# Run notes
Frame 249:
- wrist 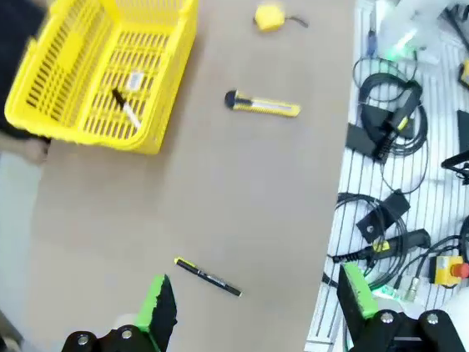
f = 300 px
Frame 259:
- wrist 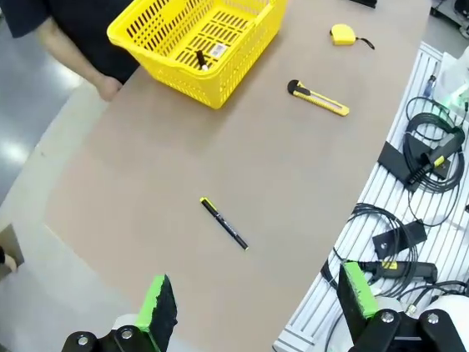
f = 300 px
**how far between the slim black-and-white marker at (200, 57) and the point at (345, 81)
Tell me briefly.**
Straight line: 34.2cm.

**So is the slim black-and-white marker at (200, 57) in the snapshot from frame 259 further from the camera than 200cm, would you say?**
No

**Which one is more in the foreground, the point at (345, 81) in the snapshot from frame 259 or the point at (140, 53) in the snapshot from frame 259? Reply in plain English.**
The point at (140, 53) in the snapshot from frame 259, I think.

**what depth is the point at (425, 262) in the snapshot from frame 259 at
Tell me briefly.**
Approximately 62.3cm.

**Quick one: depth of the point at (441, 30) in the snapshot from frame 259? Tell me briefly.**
About 173.3cm.

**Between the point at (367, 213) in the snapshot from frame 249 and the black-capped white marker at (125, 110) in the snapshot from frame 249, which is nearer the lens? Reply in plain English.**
The black-capped white marker at (125, 110) in the snapshot from frame 249, it seems.

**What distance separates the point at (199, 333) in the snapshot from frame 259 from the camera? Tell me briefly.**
52.1cm from the camera.

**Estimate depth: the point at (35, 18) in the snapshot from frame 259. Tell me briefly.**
56.5cm, roughly.

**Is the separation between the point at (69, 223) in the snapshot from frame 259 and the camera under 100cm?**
Yes

